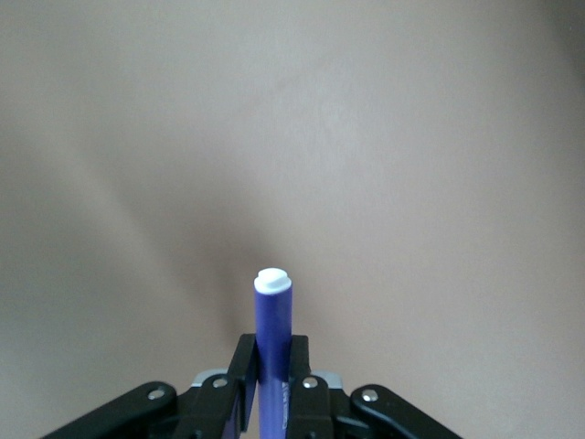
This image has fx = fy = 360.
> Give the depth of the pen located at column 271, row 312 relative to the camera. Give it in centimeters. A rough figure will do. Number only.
15
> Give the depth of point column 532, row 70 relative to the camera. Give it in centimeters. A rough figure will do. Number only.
34
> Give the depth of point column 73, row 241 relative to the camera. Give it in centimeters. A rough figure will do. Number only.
34
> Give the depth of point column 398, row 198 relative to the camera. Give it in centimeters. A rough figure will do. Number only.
35
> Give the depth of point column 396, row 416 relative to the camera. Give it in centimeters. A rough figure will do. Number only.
10
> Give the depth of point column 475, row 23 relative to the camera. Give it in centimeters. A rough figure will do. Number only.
33
